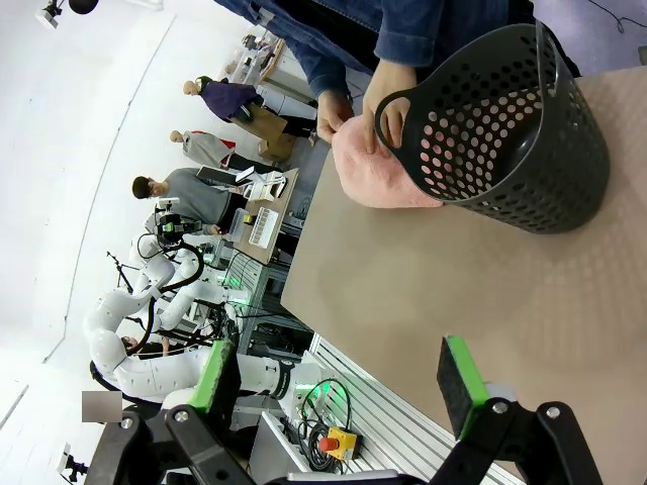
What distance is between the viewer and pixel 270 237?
6.949 ft

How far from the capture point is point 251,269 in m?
2.380

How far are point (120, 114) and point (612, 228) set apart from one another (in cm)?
428.2

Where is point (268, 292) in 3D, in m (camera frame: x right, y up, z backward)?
(-0.378, -0.293, -2.411)

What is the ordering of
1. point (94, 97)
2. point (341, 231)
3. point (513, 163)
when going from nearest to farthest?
point (513, 163) < point (341, 231) < point (94, 97)

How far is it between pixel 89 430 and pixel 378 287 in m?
3.839

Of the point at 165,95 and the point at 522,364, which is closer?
the point at 522,364

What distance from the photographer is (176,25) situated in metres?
3.499

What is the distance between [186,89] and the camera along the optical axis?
10.936 feet

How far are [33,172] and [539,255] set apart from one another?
443.2cm

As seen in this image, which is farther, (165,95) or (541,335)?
(165,95)

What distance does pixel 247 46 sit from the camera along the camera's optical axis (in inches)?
144.69

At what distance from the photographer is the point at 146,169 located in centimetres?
366.2

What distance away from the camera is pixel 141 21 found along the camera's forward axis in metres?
3.290

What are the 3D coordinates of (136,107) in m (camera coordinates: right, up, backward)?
(-2.095, 1.573, -3.491)

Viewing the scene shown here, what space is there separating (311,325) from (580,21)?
77.82 inches

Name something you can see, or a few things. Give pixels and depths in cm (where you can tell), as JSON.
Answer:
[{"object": "basket", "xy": [526, 130], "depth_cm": 50.1}, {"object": "towel", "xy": [372, 174]}]

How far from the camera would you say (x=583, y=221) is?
0.396 metres
